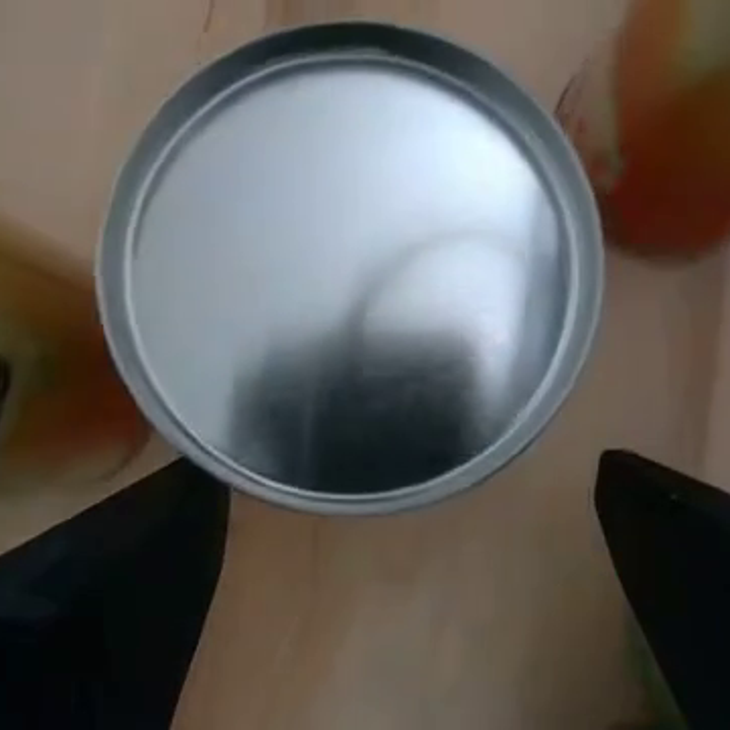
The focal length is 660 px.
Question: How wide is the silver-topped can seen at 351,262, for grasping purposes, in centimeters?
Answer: Somewhere near 6.9 cm.

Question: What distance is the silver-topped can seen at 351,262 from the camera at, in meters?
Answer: 0.092 m from the camera.

